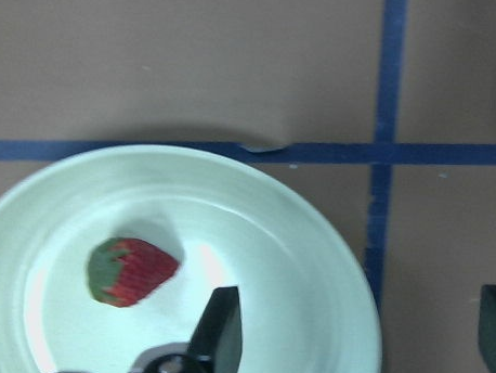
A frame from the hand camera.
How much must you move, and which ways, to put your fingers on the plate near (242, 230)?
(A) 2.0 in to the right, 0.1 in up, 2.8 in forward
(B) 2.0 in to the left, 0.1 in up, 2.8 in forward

(B)

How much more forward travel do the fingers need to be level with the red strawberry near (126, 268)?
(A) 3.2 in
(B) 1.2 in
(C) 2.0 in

(C)

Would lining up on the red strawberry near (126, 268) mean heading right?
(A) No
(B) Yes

(A)

